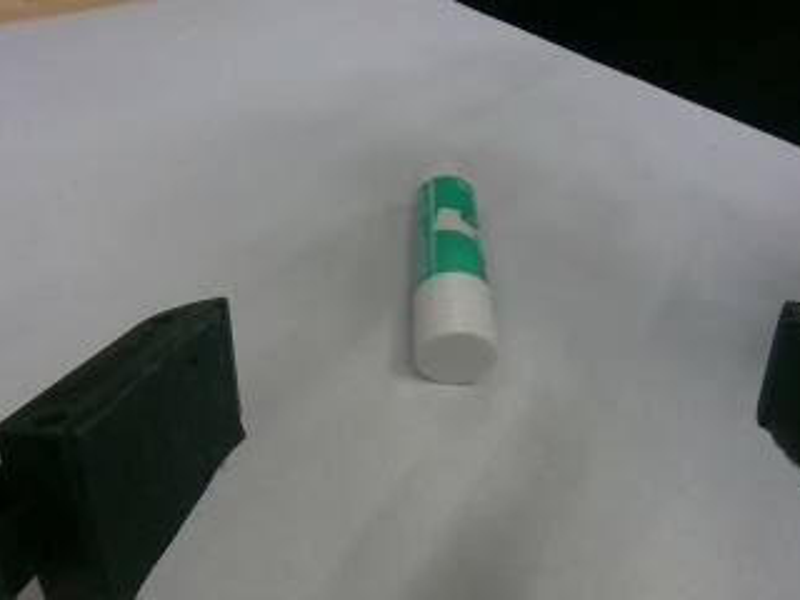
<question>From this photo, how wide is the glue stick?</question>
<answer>21 mm</answer>
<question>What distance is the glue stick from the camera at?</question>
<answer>164 mm</answer>
